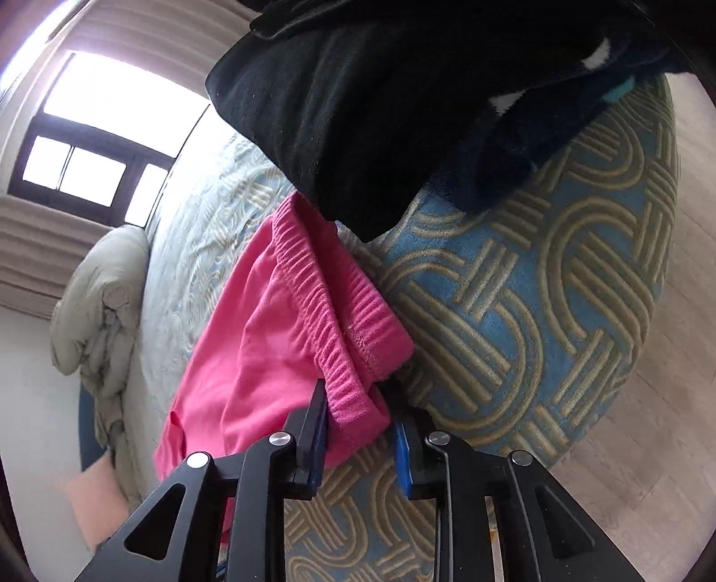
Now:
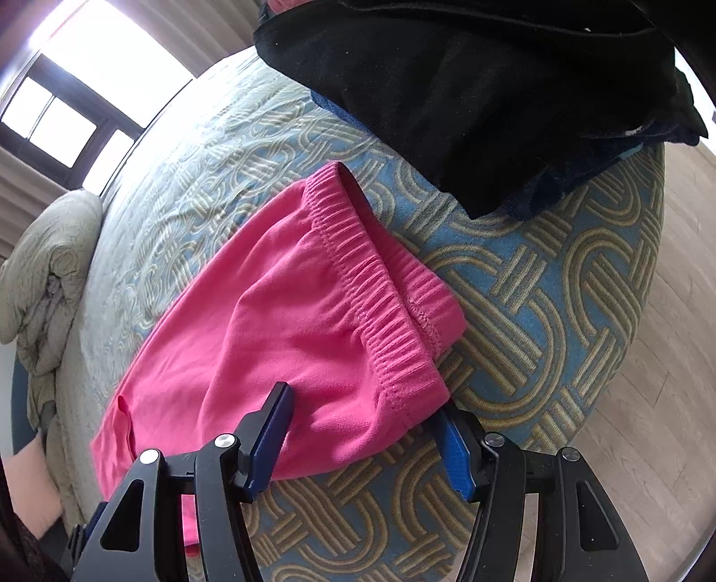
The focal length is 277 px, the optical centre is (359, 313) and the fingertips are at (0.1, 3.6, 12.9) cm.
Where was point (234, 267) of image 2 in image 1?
[239, 297]
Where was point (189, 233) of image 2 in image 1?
[214, 263]
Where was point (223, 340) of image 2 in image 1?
[237, 362]
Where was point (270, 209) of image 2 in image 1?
[254, 243]
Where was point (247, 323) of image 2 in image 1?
[252, 347]
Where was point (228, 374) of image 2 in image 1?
[240, 393]
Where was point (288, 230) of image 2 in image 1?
[265, 264]
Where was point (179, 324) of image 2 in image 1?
[208, 348]
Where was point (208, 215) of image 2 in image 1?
[226, 245]
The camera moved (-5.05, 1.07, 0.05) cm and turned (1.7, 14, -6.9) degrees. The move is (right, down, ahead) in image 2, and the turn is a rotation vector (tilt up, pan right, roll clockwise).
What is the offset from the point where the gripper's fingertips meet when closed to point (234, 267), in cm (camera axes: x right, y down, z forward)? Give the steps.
Same point in image 1: (239, 297)
Lens distortion: small
Corrected for the turn = (239, 297) rotated by (-1.7, -14, 6.9) degrees = (151, 282)
Disparity in x = 151 - 234 = -83 px
Pixels from centre = 151 - 359 = -208 px
Depth = (focal length * move right - pixels from centre * move ahead) / disparity = (277 * (-5.05) - (-208) * 0.05) / (-83) = (-1398.85 - (-10.4)) / (-83) = -1388.45 / (-83) = 16.7 cm
Right of the camera: about -8.2 cm
Down from the camera: about -3.1 cm
From the fingertips = (right, down, depth) - fingertips = (-8.2, -3.1, 16.7) - (0.1, 3.6, 12.9) = (-8.3, -6.7, 3.8) cm
Between the fingers? no
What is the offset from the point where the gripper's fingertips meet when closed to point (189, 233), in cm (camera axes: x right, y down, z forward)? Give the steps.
Same point in image 1: (214, 263)
Lens distortion: too large to triangulate
Depth by eye: about 24.8 cm
Right of the camera: about -18.2 cm
Down from the camera: about -8.6 cm
From the fingertips = (right, down, depth) - fingertips = (-18.2, -8.6, 24.8) - (0.1, 3.6, 12.9) = (-18.3, -12.2, 11.9) cm
Between the fingers? no
